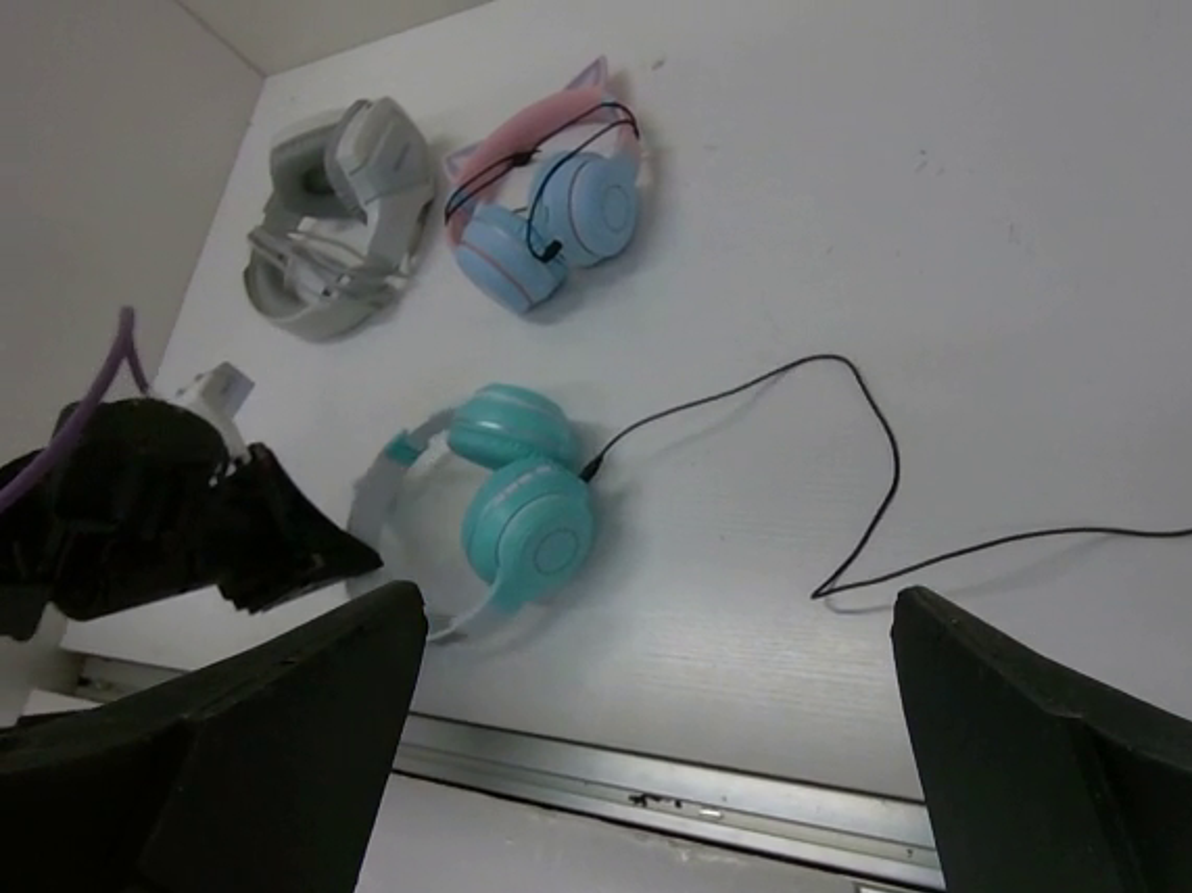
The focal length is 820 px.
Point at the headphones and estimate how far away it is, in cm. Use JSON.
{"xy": [360, 167], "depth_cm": 68.5}
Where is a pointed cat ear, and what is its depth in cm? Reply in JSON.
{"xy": [596, 74], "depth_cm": 68.0}
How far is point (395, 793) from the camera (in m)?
0.563
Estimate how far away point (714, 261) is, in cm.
59.3
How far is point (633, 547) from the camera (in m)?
0.547
